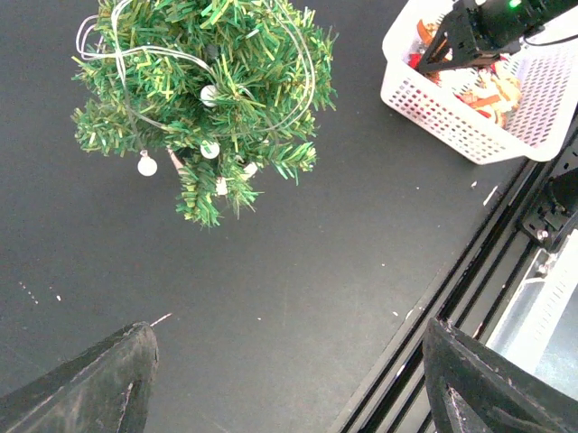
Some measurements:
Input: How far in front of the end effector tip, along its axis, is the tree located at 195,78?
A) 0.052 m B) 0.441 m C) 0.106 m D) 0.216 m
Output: D) 0.216 m
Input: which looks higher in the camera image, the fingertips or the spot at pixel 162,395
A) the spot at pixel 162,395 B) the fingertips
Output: B) the fingertips
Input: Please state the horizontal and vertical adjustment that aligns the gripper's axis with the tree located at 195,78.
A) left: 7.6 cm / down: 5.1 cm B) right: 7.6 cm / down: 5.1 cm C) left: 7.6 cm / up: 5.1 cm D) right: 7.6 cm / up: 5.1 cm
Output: C) left: 7.6 cm / up: 5.1 cm
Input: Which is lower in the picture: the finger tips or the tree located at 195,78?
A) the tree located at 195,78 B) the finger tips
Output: B) the finger tips
